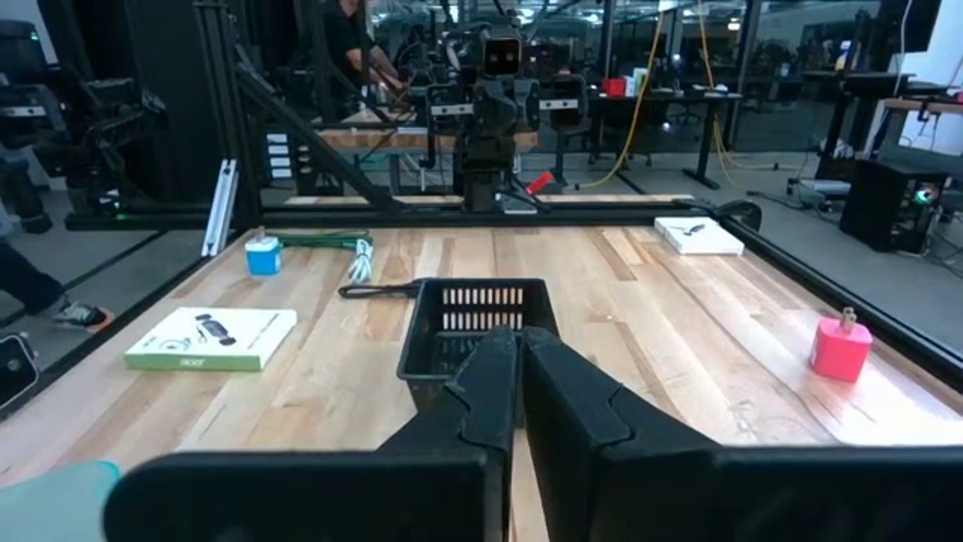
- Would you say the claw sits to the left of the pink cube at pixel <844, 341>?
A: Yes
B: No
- A
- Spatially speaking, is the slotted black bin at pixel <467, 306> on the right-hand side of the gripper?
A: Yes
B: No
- B
